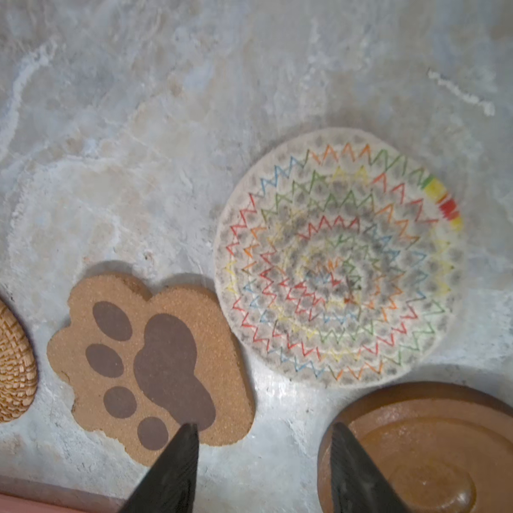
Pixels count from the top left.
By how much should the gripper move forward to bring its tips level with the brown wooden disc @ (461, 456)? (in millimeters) 24 mm
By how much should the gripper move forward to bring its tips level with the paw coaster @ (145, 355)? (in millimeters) 64 mm
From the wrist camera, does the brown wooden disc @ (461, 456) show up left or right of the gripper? right
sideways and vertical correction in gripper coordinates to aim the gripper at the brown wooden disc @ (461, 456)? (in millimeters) 95 mm to the right; 47 mm down
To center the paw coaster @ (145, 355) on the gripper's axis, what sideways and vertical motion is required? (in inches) 2.6 in to the left; 1.0 in down
